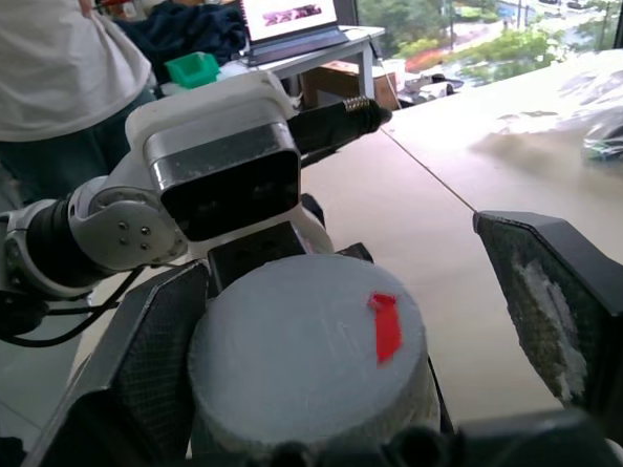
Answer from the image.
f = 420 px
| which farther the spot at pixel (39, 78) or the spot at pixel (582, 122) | the spot at pixel (39, 78) |
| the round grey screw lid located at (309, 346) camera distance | 8.3 cm |
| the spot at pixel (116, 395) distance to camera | 6.1 cm |
